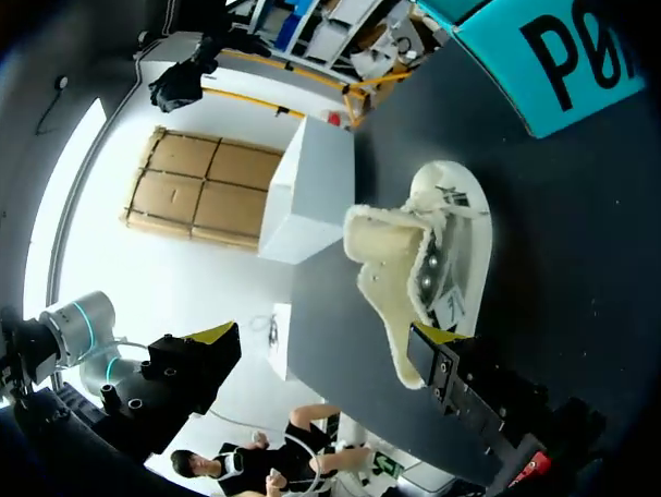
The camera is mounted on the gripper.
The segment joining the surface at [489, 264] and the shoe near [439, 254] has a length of three inches.
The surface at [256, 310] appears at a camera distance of fifty-eight inches.
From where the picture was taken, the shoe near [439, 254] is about seven inches away.
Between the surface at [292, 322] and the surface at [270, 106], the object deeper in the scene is the surface at [270, 106].
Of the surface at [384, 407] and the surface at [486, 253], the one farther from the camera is the surface at [384, 407].
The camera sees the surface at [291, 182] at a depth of thirty-two inches.
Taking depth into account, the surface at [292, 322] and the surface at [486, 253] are twenty-six inches apart.
